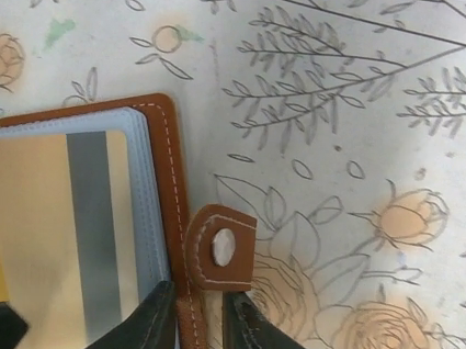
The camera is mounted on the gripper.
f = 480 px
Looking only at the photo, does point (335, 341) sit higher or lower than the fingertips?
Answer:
lower
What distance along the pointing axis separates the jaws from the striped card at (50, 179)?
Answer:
0.027 m
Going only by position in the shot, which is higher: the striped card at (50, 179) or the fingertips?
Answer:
the striped card at (50, 179)
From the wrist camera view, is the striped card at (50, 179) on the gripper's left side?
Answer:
yes
